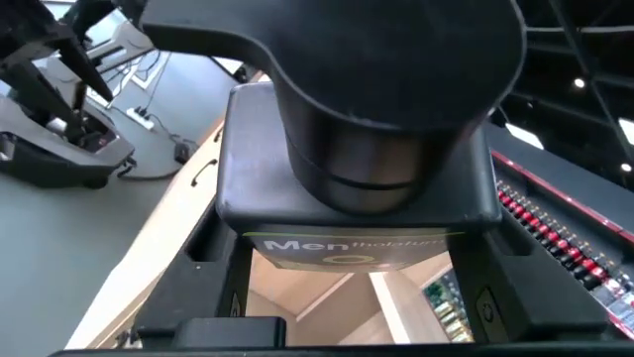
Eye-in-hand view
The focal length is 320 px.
Estimate, in the real 3D scene, the distance from the spot at pixel 337,317 to the spot at pixel 43,325. Use a full sentence.
Answer: The actual distance between the spot at pixel 337,317 and the spot at pixel 43,325 is close to 0.915 meters.
What's the camera depth reading for the spot at pixel 82,207? Use a full sentence.
Answer: From the lens, the spot at pixel 82,207 is about 1.394 meters away.
Estimate the distance between the camera and the spot at pixel 22,201. Use a full sentence.
Answer: Relative to the camera, the spot at pixel 22,201 sits at a depth of 1.204 meters.
